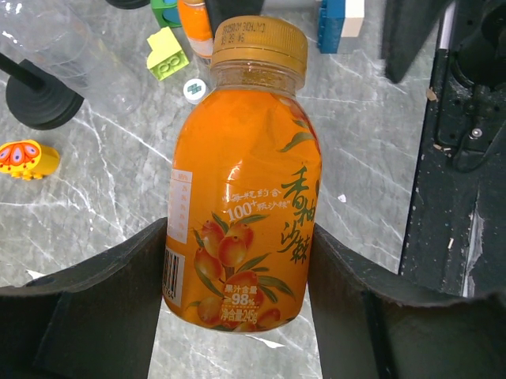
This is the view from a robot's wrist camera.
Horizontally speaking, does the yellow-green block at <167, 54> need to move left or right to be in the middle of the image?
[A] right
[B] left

A

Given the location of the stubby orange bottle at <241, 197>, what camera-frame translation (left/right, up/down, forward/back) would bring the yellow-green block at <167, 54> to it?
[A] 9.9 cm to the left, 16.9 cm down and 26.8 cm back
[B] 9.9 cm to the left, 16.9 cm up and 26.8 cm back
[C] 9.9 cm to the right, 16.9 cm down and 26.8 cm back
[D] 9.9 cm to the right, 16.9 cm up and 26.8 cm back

C

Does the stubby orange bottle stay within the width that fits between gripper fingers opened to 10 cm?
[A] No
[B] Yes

B

